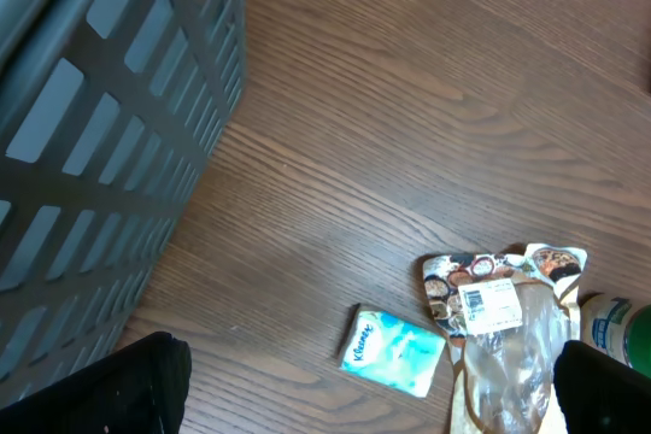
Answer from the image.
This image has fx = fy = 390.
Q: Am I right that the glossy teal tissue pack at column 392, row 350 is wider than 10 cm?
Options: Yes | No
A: No
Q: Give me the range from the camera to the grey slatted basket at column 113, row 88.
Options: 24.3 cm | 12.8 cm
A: 12.8 cm
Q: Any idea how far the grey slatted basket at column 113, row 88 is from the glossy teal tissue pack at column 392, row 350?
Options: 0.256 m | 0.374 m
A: 0.256 m
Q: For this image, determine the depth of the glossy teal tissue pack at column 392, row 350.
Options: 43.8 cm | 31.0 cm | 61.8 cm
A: 31.0 cm
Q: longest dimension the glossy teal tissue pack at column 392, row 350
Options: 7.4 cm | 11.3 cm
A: 7.4 cm
